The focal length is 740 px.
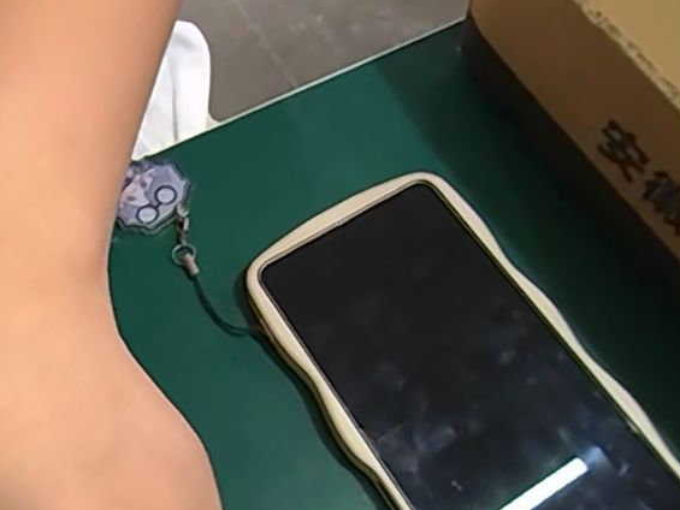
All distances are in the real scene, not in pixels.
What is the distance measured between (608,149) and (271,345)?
0.411 feet

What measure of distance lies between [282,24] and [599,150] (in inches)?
43.59

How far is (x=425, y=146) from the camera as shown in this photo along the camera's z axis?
0.29 meters

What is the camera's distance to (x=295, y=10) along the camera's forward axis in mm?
1291

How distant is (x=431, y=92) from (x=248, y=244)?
10.3cm

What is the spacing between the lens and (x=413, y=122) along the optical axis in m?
0.30

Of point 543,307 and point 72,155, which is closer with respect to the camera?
point 72,155

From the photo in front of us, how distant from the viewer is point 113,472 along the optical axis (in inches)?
5.99

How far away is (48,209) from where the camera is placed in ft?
0.58

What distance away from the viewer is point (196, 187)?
0.872 ft

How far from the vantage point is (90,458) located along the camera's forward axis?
0.494ft

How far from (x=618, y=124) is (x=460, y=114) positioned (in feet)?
0.25

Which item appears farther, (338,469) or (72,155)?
(338,469)

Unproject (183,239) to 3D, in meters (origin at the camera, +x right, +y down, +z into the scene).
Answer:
(-0.055, -0.005, 0.256)

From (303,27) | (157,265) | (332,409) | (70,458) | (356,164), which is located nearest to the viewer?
(70,458)

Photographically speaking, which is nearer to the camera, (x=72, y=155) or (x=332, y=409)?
(x=72, y=155)

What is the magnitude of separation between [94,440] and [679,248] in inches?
7.18

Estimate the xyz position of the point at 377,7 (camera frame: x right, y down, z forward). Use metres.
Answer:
(0.064, -0.430, 1.293)

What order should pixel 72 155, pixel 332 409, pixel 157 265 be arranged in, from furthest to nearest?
pixel 157 265
pixel 332 409
pixel 72 155

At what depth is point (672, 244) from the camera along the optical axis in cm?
24.0

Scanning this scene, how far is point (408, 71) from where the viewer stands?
303 mm

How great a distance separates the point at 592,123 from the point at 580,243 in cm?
4.9

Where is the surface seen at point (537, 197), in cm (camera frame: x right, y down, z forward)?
(7.2, -2.1, 27.8)
